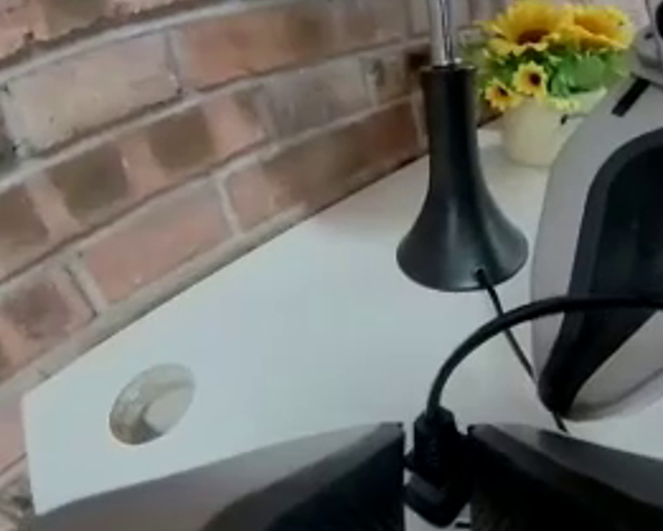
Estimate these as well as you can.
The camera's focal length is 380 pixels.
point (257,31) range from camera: 27.5 centimeters
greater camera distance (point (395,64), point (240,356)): point (395,64)
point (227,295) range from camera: 29.0 centimeters
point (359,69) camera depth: 34.2 centimeters
